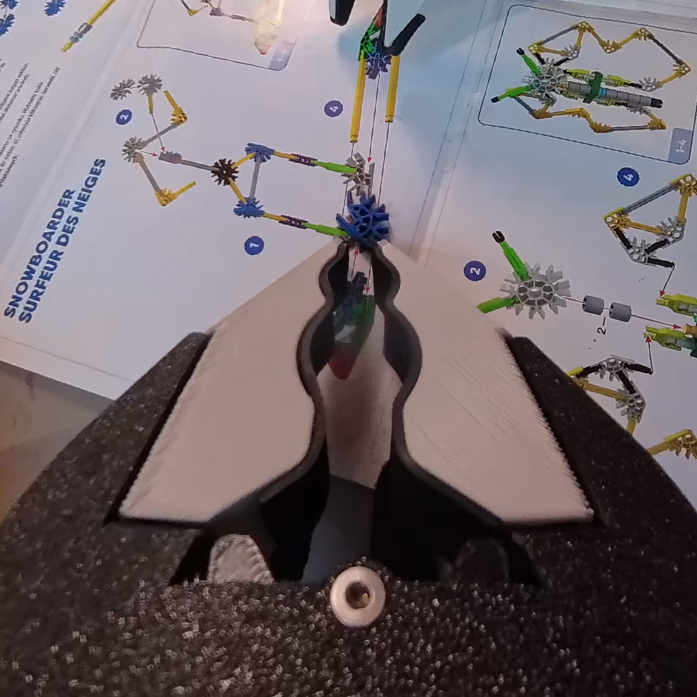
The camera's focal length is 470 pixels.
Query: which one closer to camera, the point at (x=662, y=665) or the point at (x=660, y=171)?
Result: The point at (x=662, y=665)
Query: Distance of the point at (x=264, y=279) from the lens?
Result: Roughly 0.160 m
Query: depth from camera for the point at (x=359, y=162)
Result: Roughly 0.162 m
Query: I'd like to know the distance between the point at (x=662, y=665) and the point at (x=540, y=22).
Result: Roughly 0.194 m
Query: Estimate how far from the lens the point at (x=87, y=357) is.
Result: Roughly 0.163 m
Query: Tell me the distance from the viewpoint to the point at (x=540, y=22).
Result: Roughly 0.161 m
